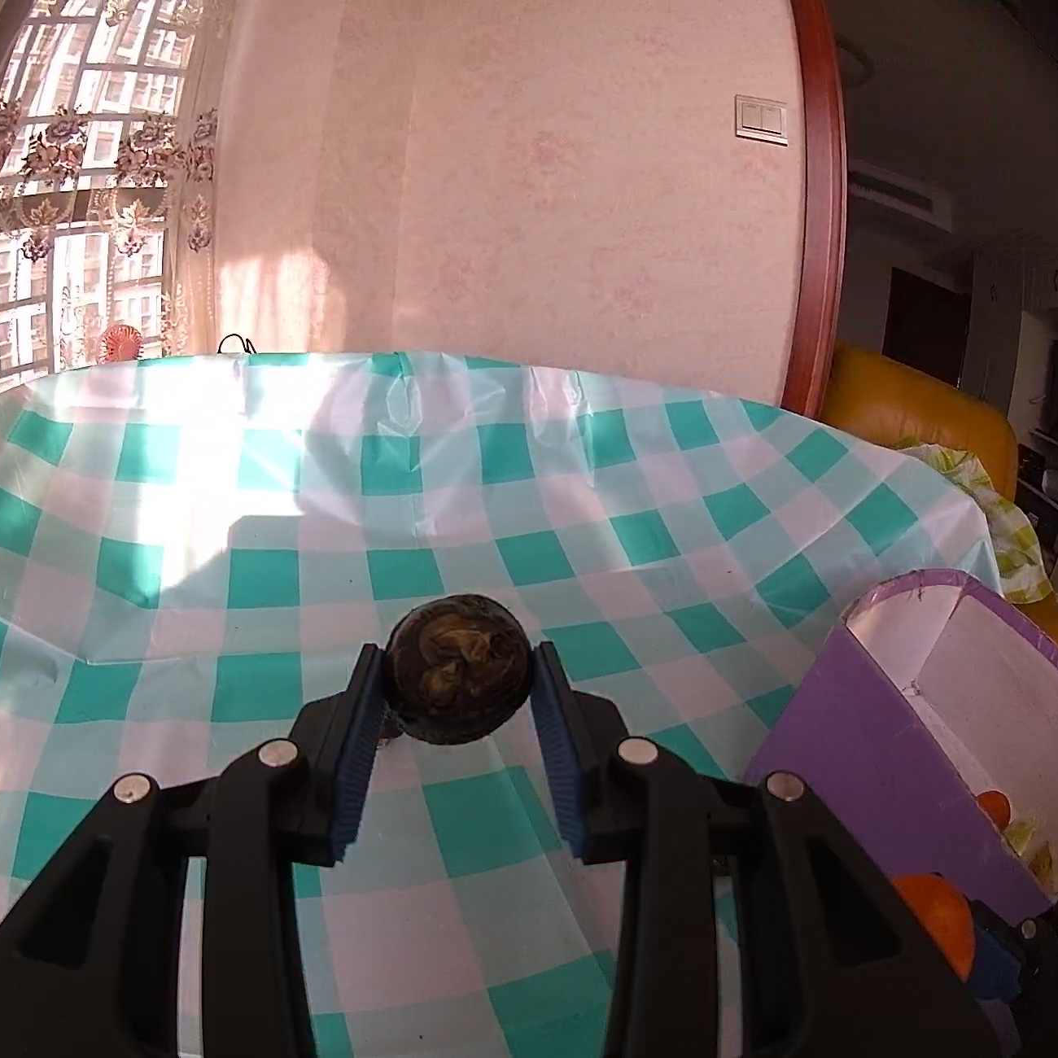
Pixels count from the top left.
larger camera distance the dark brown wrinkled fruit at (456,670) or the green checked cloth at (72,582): the green checked cloth
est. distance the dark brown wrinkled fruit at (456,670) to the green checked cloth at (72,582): 32.0 cm
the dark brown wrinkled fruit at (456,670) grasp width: 3.4 cm
